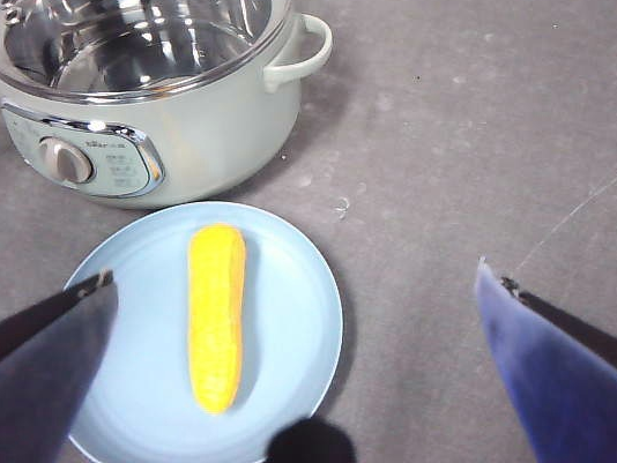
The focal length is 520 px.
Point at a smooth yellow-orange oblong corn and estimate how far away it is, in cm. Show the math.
Pixel: (216, 318)
Edges: (217, 224), (217, 413)
Apparent span = 413 − 224 = 189 px
Physical span ≈ 12.9 cm
Depth = focal length × physical span ÷ apparent span = 520 × 12.9 ÷ 189 = 35.5 cm
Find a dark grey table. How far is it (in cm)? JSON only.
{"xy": [476, 117], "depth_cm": 50.0}
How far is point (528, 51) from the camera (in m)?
0.559
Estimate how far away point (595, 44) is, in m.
0.564
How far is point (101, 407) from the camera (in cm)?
33.5
